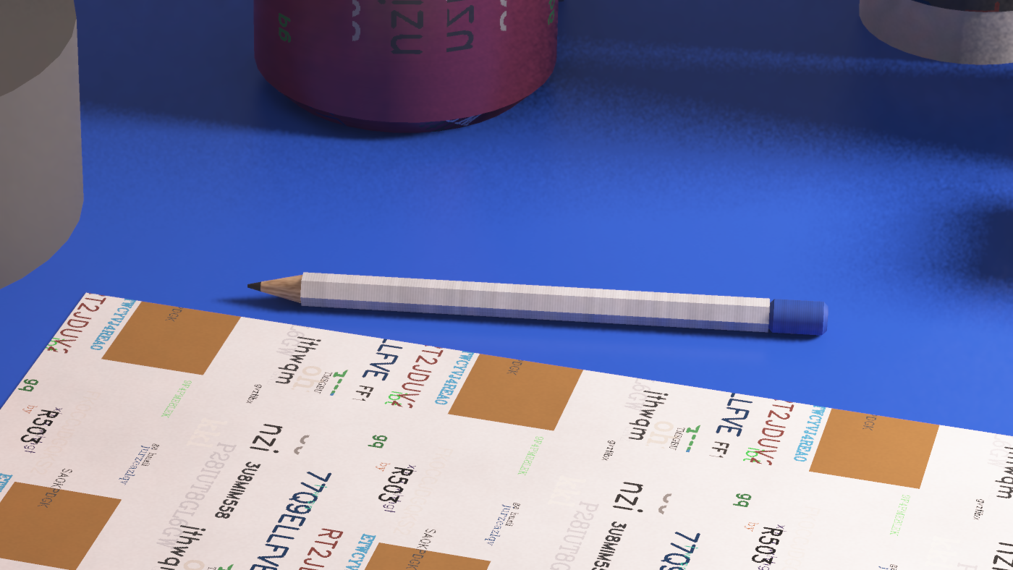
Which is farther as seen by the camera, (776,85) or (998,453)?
(776,85)

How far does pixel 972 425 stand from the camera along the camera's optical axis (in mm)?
812

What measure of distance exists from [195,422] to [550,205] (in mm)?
127

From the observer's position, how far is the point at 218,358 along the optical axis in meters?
0.829

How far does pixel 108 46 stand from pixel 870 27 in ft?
0.648

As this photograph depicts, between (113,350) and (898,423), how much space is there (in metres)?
0.173

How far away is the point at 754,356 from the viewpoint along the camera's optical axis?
0.835 meters

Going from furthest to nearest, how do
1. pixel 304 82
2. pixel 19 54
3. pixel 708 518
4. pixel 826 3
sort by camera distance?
pixel 826 3
pixel 304 82
pixel 19 54
pixel 708 518

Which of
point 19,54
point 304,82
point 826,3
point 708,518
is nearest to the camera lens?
point 708,518

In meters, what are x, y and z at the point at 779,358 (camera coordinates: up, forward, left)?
(-0.016, 0.834, -0.061)

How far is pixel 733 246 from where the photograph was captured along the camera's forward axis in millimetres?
878

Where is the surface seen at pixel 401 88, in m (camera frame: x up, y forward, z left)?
(0.048, 0.911, 0.026)

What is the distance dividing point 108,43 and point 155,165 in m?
0.068

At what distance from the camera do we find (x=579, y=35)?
97.4 cm

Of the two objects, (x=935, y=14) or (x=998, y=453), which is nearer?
(x=998, y=453)

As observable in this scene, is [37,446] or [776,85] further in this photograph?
[776,85]

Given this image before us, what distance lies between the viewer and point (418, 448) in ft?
2.620

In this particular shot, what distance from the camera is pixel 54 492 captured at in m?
0.780

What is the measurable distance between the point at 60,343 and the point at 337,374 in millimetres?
63

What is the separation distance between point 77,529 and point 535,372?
11.5cm

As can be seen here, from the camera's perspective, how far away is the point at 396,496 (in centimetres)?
78.2

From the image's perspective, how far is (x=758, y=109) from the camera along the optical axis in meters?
0.939

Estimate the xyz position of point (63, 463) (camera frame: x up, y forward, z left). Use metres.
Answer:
(-0.038, 0.790, 0.093)
